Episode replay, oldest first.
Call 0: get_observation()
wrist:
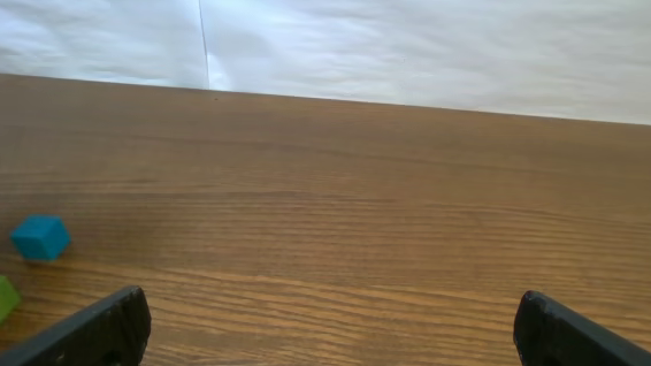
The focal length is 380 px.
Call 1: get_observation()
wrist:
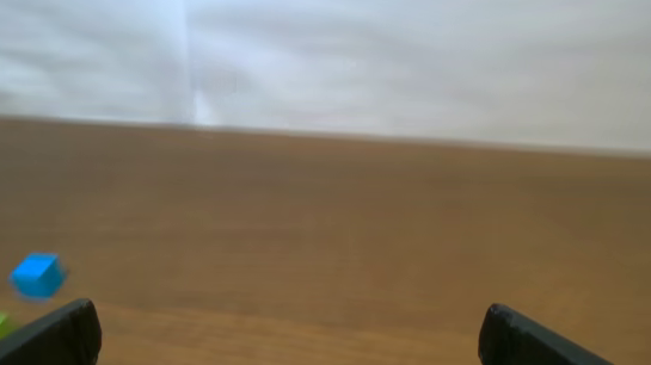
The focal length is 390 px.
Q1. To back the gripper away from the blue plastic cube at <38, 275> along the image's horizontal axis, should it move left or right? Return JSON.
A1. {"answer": "right"}

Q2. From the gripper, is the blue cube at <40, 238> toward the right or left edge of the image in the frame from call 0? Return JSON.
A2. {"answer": "left"}

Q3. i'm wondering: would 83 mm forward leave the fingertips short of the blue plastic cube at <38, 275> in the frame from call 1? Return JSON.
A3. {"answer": true}

